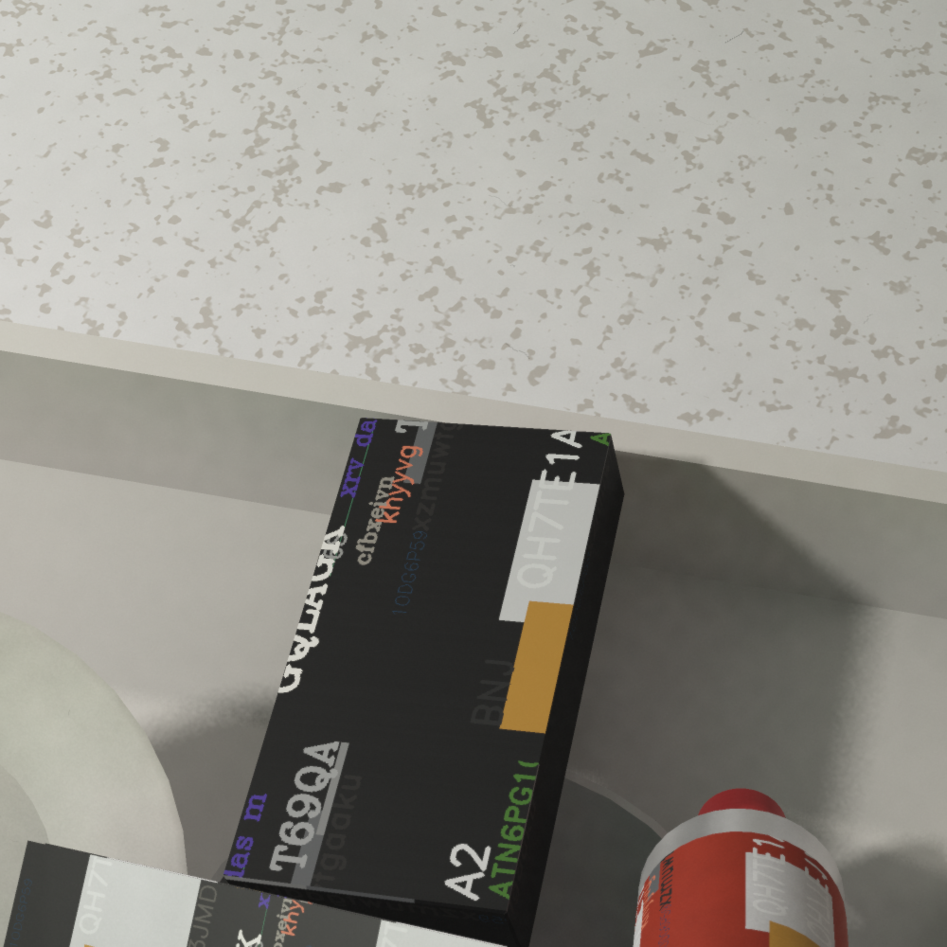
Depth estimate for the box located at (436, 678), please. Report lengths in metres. 0.70 metres
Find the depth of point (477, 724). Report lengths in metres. 0.68 metres
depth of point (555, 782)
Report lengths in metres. 0.69 metres
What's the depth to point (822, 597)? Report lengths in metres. 0.82 metres
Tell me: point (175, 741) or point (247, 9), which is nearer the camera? point (175, 741)
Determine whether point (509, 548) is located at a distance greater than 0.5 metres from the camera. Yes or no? yes
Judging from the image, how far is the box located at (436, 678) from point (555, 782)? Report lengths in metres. 0.05 metres
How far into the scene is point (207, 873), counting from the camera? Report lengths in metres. 0.76 metres
